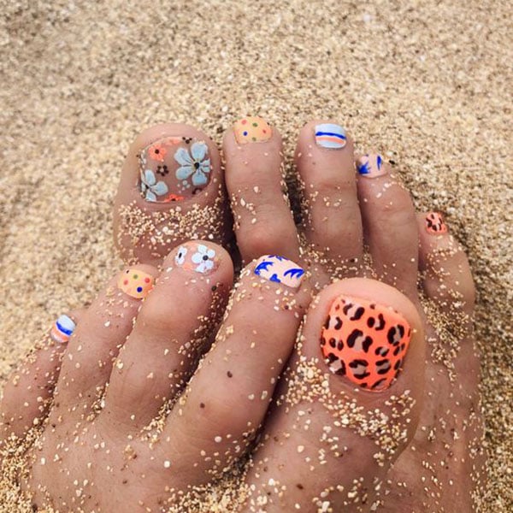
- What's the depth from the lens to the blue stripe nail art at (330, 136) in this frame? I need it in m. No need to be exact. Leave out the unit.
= 0.22
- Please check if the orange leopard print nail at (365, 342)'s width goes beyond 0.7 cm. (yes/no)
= yes
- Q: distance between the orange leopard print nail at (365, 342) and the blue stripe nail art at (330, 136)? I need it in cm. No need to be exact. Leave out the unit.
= 5
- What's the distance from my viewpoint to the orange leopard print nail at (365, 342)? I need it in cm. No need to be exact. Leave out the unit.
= 20
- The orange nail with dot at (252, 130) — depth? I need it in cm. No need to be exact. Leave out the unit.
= 22
